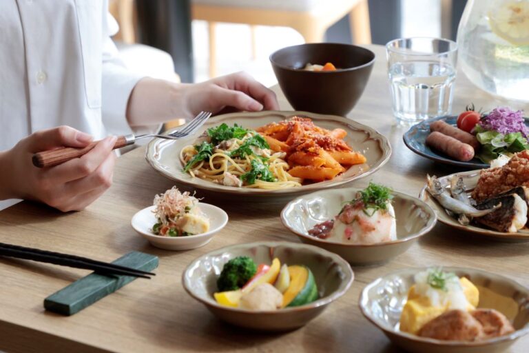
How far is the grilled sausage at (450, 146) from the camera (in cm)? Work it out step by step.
Endpoints: (427, 136), (473, 156)
Real size ≈ 5.5 cm
Size in pixels = √((473 - 427)² + (156 - 136)²) = 50 px
Focal length ≈ 1090 px
Depth = focal length × real size / size in pixels = 1090 × 5.5 / 50 = 119.9 cm
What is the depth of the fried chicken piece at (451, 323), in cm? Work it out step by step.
Endpoints: (418, 332), (484, 334)
Real size ≈ 5.1 cm
Size in pixels = √((484 - 418)² + (334 - 332)²) = 66 px
Depth = focal length × real size / size in pixels = 1090 × 5.1 / 66 = 84.2 cm
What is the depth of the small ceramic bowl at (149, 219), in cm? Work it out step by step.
Endpoints: (131, 226), (228, 220)
Real size ≈ 9.2 cm
Size in pixels = √((228 - 131)² + (226 - 220)²) = 97 px
Depth = focal length × real size / size in pixels = 1090 × 9.2 / 97 = 103.4 cm
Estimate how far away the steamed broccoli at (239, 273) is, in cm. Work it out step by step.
Endpoints: (217, 291), (252, 259)
Real size ≈ 3.9 cm
Size in pixels = √((252 - 217)² + (291 - 259)²) = 47 px
Depth = focal length × real size / size in pixels = 1090 × 3.9 / 47 = 90.4 cm
